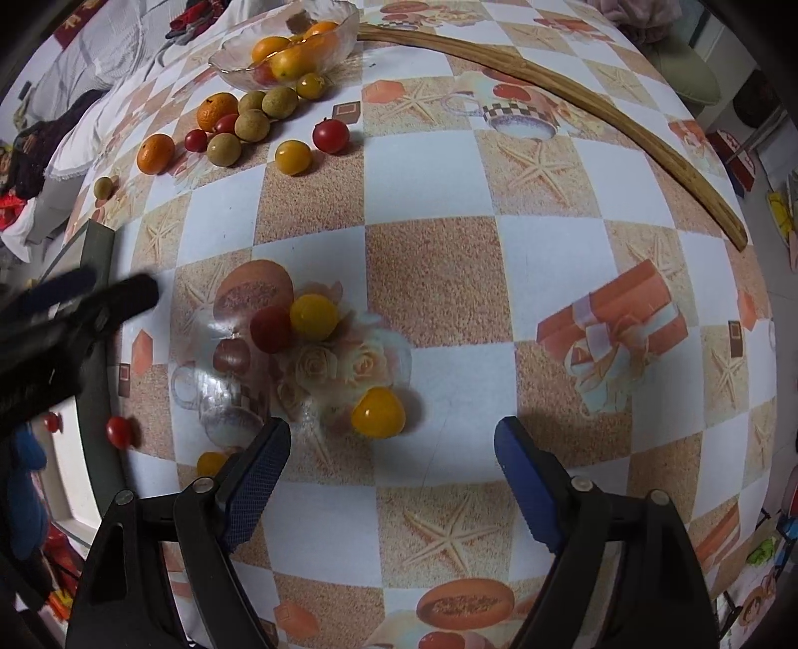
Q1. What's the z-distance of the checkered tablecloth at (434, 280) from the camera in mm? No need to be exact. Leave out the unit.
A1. 140

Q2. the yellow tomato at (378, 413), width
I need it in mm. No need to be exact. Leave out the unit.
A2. 21

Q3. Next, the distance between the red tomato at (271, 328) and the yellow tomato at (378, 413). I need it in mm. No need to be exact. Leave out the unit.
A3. 61

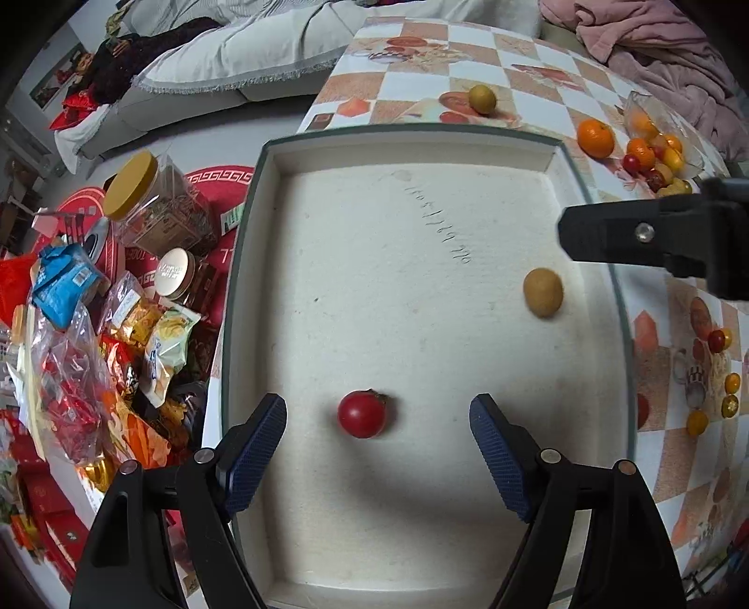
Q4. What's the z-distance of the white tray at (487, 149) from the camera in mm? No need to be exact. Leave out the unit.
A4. 165

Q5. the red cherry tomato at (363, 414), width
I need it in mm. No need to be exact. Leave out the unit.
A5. 24

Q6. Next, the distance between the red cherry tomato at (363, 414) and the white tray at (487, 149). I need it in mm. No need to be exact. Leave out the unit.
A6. 185

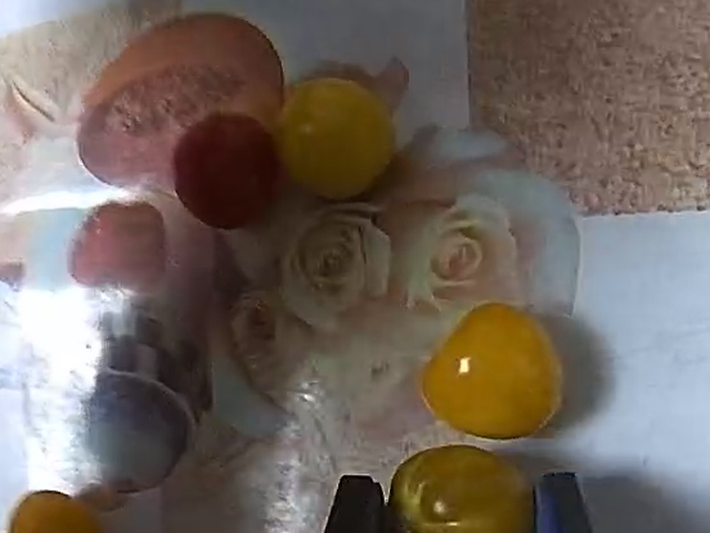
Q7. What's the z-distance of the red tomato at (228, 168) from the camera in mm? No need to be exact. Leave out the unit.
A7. 138

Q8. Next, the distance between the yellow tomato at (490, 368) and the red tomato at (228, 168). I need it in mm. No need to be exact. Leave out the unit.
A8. 60

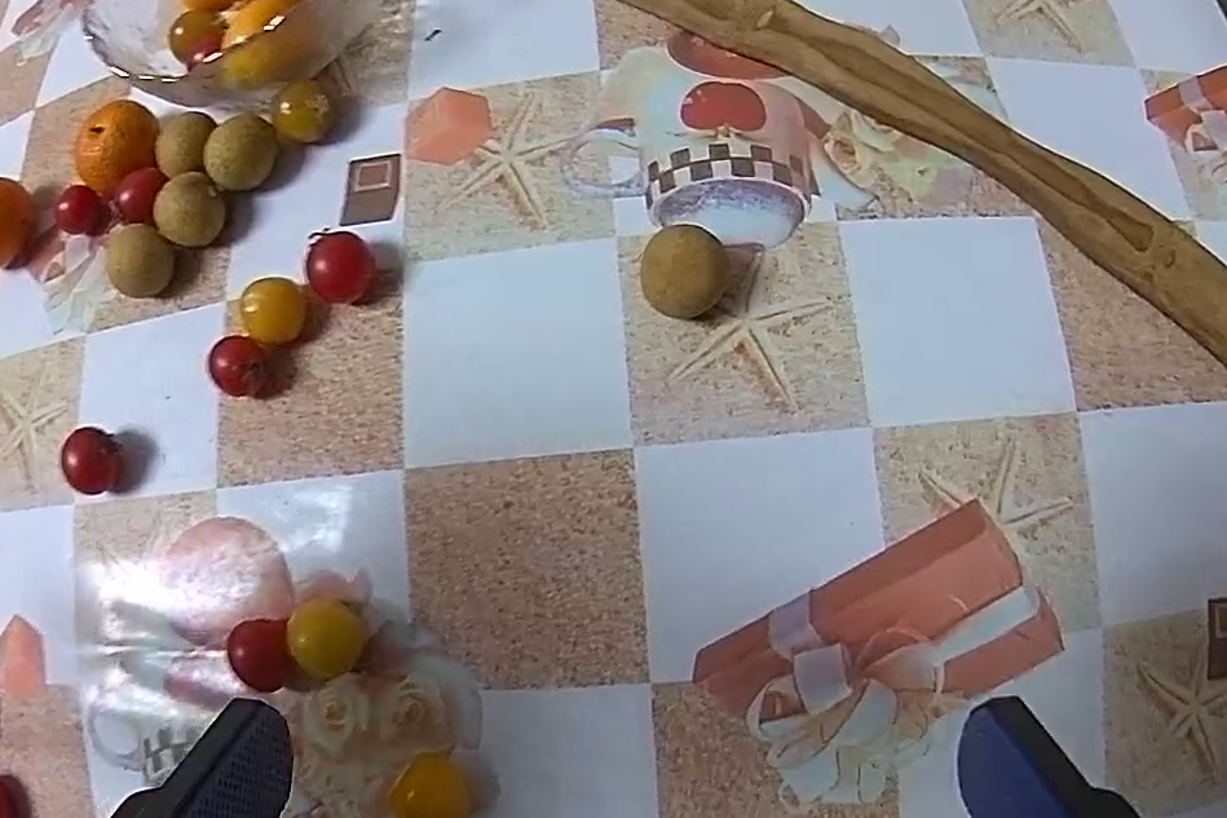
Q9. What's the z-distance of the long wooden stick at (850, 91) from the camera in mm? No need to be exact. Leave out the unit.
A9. 219

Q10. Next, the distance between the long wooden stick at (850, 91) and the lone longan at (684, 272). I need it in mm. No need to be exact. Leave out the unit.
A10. 86

